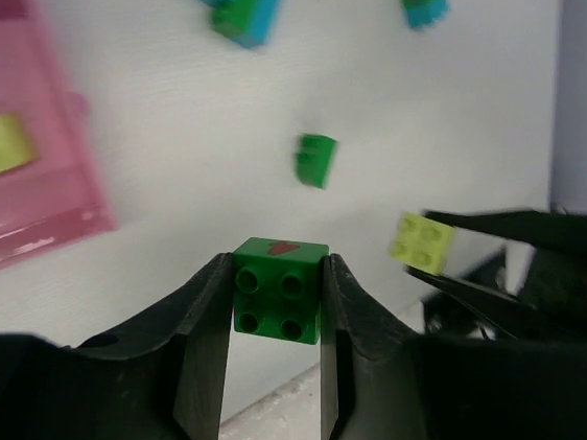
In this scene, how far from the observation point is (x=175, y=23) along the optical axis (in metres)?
0.307

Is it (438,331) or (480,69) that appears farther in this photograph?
(438,331)

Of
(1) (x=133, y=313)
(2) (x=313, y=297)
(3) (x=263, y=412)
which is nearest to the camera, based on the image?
(2) (x=313, y=297)

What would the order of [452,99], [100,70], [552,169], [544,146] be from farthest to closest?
1. [552,169]
2. [544,146]
3. [452,99]
4. [100,70]

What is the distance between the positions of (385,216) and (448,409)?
46.2cm

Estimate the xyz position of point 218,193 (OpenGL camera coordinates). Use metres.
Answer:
(-0.066, 0.023, -0.359)

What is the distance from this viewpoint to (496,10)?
0.520 m

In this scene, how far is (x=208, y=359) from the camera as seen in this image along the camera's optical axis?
10.6cm

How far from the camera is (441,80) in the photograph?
1.603ft

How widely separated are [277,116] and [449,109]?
25.3cm

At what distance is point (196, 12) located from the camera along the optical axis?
0.314 m

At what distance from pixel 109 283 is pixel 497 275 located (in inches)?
22.43

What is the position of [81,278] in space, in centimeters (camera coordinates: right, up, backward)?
(-16.3, -4.5, -30.9)

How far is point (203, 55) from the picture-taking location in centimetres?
32.4

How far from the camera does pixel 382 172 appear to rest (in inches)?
18.37

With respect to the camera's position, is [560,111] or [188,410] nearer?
[188,410]

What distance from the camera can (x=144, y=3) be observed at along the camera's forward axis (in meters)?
0.292

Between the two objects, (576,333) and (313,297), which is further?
(576,333)

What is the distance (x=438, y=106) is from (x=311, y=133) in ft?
0.629

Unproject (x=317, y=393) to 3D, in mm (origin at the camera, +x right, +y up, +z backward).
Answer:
(28, -206, -485)

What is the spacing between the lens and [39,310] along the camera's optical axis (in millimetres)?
297

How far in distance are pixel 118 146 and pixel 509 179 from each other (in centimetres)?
56.1

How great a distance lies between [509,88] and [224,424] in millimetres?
566
